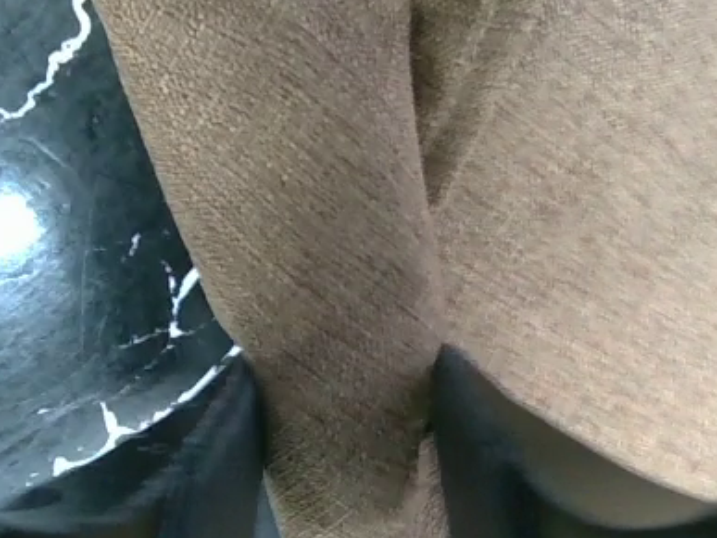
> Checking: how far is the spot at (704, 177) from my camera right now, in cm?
17.0 centimetres
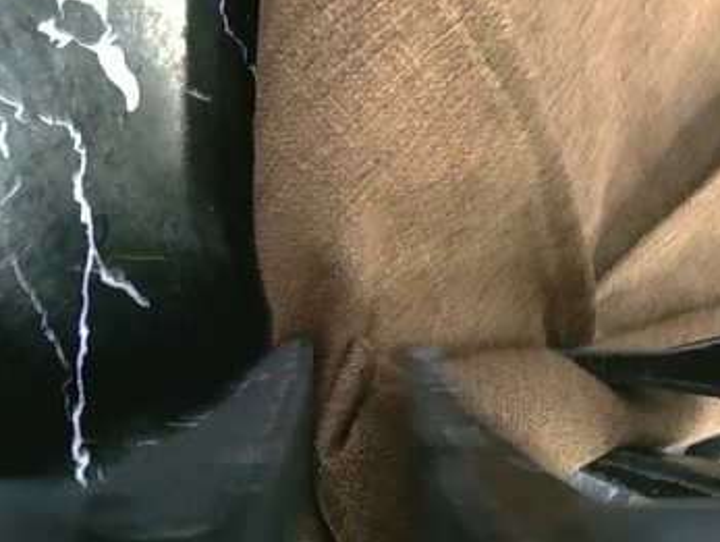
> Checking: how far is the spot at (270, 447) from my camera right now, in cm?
9.7 centimetres
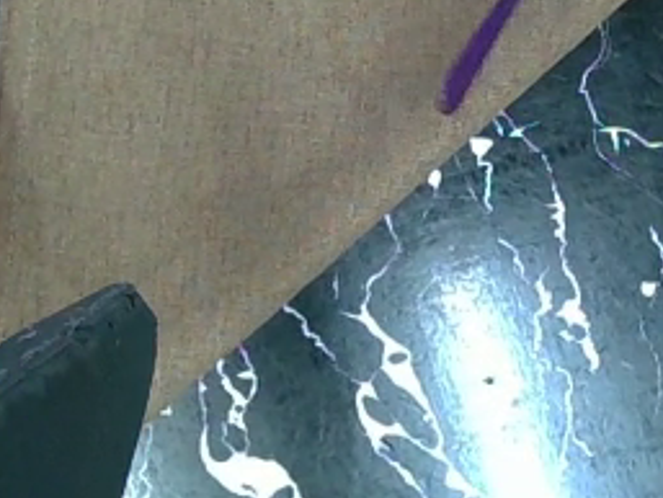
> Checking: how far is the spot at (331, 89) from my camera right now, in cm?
36.1 centimetres
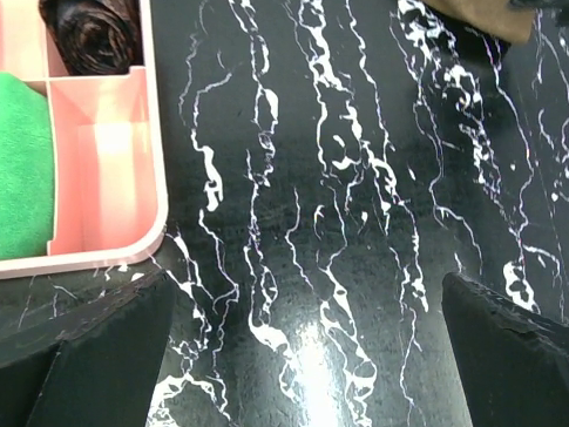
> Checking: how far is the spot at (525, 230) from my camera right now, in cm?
39.3 centimetres
